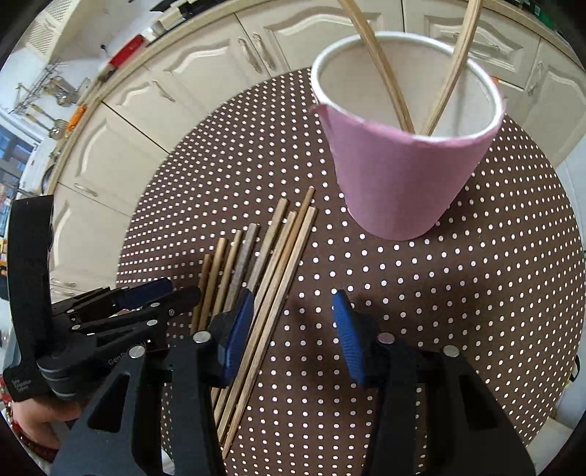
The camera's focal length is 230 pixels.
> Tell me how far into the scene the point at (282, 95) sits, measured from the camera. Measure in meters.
0.22 m
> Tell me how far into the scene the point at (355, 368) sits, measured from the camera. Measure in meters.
0.07 m
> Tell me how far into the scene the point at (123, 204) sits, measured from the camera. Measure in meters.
0.88 m
